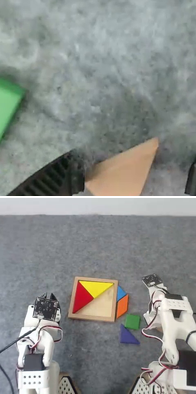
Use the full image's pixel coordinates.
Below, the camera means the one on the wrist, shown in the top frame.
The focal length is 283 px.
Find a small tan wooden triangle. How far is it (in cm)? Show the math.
Location: (122, 184)
Edge pixels: (93, 167), (143, 186)
Span in the image = sqrt((143 - 93)**2 + (186 - 167)**2) = 53 px
Real span ~ 2.3 cm
Depth = focal length * real span / span in the image = 283 * 2.3 / 53 = 12.3 cm
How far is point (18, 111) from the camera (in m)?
0.11
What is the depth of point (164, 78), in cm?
10.9
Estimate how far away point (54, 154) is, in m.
0.12
